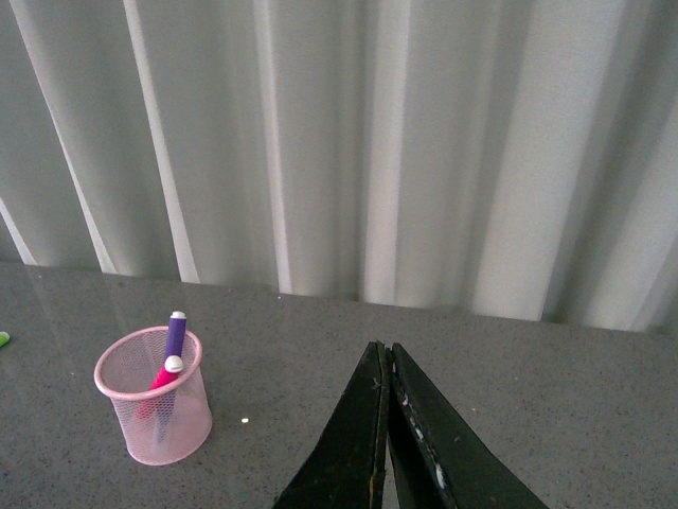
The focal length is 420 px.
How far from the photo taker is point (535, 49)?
0.434 m

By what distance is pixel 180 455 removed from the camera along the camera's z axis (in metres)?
0.395

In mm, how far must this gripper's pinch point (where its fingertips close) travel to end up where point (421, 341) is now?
469

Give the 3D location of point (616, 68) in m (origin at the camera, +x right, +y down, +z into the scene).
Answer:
(0.290, -0.200, 0.437)

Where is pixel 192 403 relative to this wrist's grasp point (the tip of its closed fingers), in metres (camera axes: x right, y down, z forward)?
(-0.142, 0.109, 0.283)

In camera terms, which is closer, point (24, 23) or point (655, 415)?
point (655, 415)

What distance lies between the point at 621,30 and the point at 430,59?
182 millimetres

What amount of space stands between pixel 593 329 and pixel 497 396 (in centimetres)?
20.9

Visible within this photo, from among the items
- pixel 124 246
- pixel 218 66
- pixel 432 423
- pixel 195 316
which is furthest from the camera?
pixel 124 246

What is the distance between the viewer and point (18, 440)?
417 millimetres

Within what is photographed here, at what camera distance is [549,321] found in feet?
1.928

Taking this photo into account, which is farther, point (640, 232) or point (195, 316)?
point (195, 316)

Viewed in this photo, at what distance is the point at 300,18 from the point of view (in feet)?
1.506

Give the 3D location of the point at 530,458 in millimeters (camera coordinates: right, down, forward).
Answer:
(181, 189, 397)

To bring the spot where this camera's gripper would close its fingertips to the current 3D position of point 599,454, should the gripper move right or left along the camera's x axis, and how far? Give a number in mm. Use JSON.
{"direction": "right", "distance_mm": 241}

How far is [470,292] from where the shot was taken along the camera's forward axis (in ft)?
2.038

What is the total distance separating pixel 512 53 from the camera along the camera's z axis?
0.451 meters

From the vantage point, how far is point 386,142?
50.5 cm

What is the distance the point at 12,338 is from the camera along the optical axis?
55.5 cm

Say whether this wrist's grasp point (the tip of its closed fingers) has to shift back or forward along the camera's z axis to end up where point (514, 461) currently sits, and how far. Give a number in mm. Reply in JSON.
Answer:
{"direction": "forward", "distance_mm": 295}

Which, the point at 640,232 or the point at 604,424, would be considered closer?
the point at 604,424

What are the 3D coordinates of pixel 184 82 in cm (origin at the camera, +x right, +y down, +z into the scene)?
(-19.2, -22.1, 52.1)

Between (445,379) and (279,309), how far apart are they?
0.254 m

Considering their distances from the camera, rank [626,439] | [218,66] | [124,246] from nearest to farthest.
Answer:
[626,439], [218,66], [124,246]

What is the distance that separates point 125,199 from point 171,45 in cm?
25.5

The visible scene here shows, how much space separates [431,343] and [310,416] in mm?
192

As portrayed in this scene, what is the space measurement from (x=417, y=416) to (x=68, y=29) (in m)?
0.644
